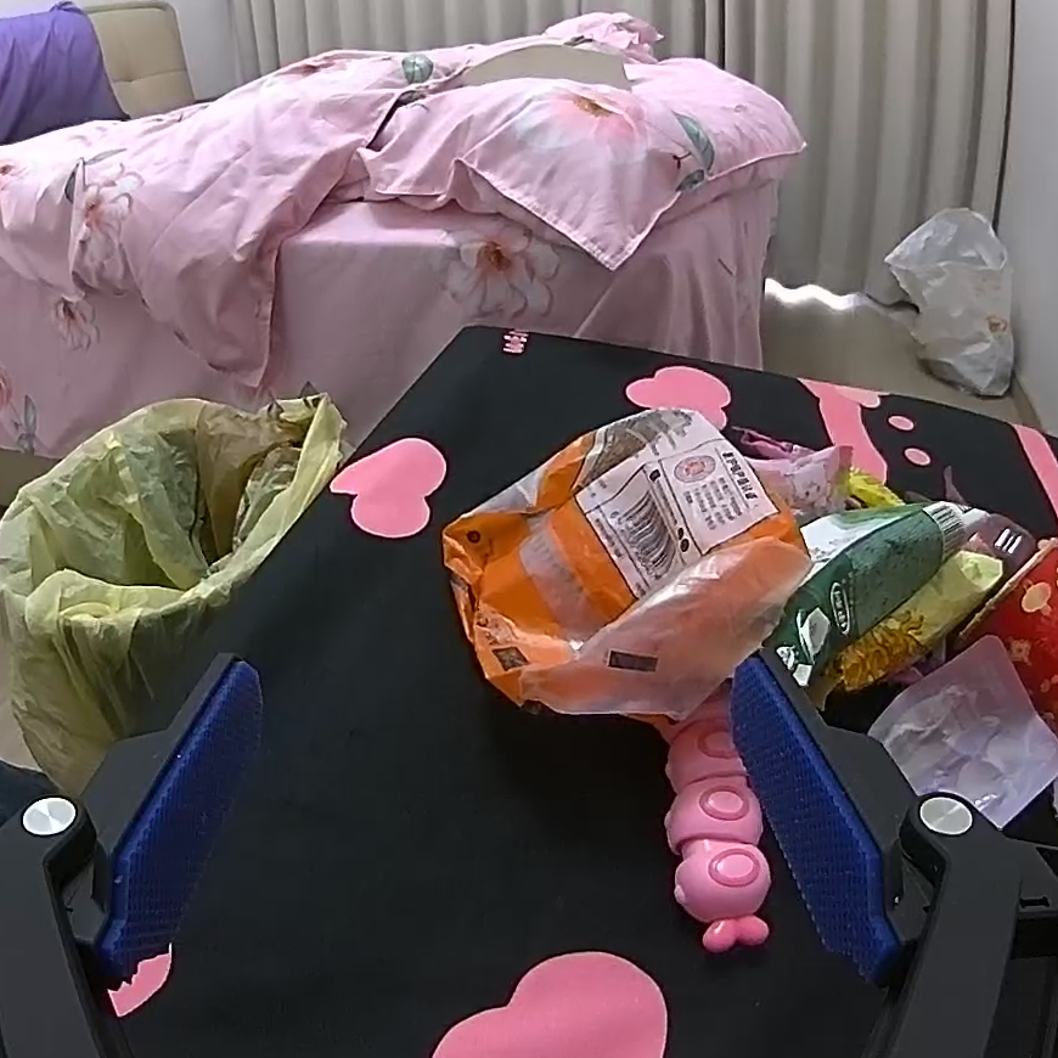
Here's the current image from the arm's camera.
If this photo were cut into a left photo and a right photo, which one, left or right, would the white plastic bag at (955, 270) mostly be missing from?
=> left
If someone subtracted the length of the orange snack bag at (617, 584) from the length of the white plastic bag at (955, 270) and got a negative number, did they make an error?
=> yes
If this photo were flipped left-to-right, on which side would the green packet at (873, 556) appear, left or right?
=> left
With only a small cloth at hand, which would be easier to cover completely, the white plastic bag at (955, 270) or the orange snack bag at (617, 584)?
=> the orange snack bag
